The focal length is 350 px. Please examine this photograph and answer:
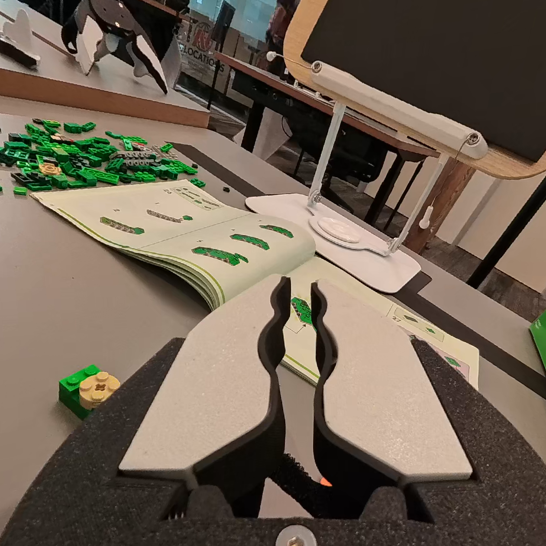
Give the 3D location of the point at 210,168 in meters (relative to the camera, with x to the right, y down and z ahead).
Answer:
(-0.086, -0.148, 0.533)

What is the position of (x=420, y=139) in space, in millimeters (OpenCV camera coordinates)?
(157, -139, 370)

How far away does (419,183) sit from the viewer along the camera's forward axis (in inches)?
141.65

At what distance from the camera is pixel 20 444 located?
14.4cm

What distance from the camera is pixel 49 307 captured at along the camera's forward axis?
0.211m

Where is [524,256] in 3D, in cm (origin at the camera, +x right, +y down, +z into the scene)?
(241.0, -15.3, 317.1)

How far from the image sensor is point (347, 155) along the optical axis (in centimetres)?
237.4

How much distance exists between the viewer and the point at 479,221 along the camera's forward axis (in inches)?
132.24

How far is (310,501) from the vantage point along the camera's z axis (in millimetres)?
155

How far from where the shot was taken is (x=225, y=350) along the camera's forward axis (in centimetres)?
9.0

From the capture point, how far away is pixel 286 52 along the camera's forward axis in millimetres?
450

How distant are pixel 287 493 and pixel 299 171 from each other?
146.94 inches

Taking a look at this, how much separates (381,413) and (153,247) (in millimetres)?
244

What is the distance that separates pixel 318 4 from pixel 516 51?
224mm

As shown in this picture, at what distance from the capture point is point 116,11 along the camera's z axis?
0.655 metres
